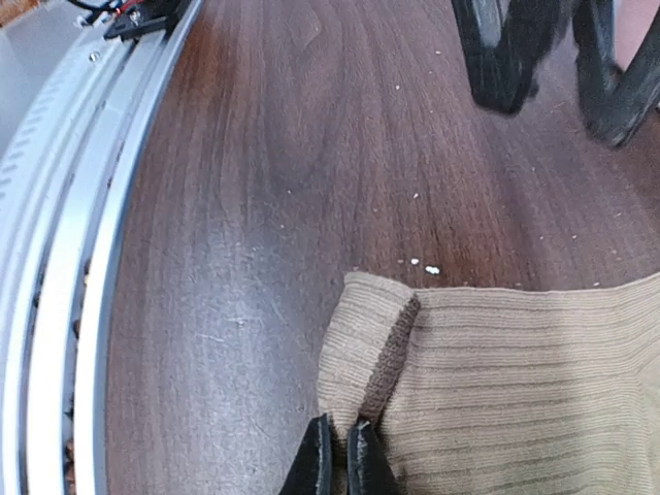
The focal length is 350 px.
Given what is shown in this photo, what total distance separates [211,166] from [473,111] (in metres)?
0.129

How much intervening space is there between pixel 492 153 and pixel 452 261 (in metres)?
0.061

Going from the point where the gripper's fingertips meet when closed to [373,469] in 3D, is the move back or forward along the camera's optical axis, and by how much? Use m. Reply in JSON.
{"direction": "back", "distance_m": 0.028}

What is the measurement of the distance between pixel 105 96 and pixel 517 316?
256mm

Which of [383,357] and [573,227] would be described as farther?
[573,227]

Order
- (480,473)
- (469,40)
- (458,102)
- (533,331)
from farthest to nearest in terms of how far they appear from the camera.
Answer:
(458,102)
(533,331)
(480,473)
(469,40)

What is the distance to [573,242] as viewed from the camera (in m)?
0.124

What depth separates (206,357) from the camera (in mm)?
110

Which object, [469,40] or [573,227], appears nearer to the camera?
[469,40]

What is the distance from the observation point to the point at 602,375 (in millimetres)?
99

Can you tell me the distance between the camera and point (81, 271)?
12.5 cm

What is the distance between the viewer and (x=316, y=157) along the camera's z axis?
147 mm

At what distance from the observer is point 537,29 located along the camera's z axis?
0.050 metres

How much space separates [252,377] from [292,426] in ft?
0.067

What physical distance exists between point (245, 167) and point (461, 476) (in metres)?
0.144

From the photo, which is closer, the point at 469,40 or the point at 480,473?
the point at 469,40

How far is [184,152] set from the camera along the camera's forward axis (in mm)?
152

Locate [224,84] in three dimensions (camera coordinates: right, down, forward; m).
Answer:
(-0.062, -0.090, 0.175)

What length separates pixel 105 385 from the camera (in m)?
0.104

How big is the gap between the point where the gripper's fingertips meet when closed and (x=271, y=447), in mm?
24

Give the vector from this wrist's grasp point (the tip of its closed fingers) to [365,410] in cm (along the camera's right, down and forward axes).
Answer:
(0.7, -0.7, 0.0)

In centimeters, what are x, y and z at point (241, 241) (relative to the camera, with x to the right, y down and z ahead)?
(-3.5, -0.1, 12.9)

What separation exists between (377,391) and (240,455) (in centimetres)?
4.9

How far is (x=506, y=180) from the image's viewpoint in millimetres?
138

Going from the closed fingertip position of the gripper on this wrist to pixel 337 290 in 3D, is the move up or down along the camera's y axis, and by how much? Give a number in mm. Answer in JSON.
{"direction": "up", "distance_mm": 39}

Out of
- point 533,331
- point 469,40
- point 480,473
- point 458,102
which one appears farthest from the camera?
point 458,102

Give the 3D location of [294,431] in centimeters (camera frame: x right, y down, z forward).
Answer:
(-1.3, 5.8, 9.8)
